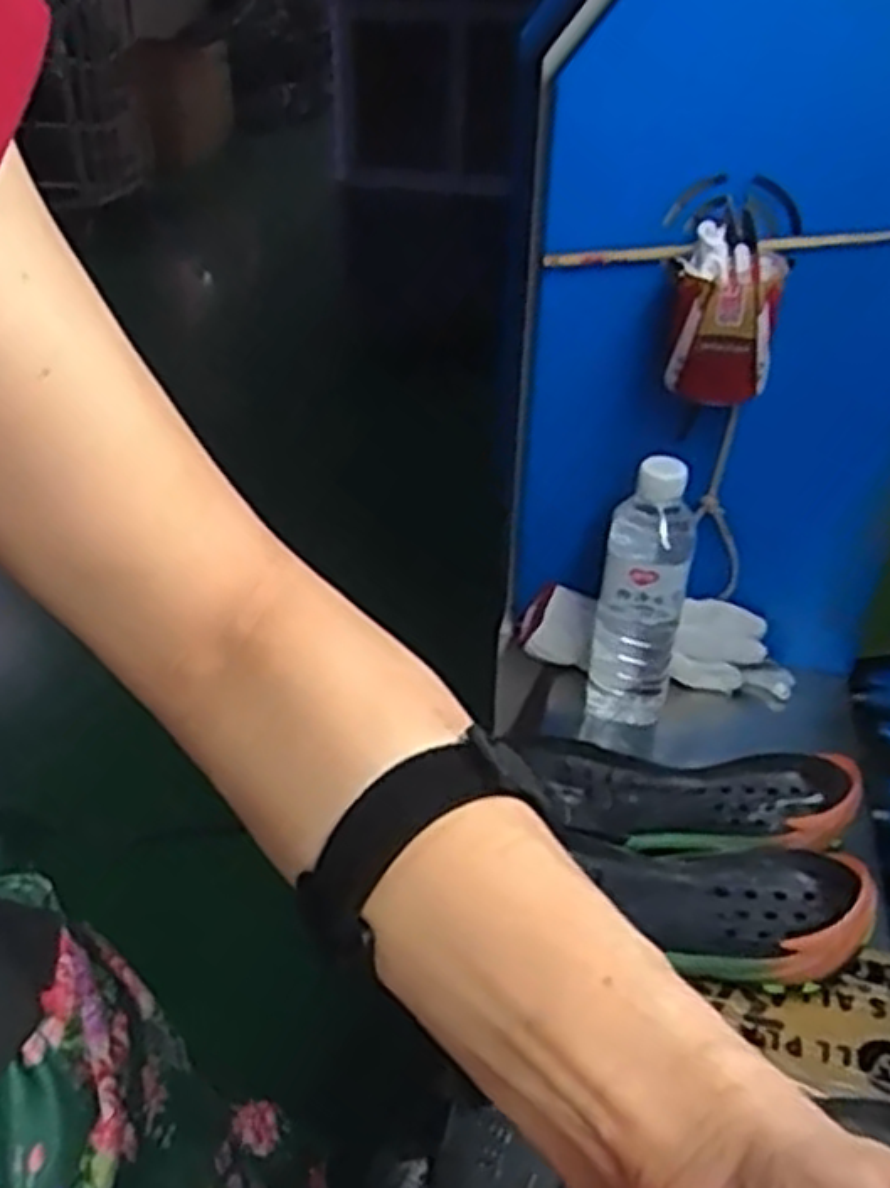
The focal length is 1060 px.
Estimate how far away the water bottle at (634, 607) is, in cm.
78.5
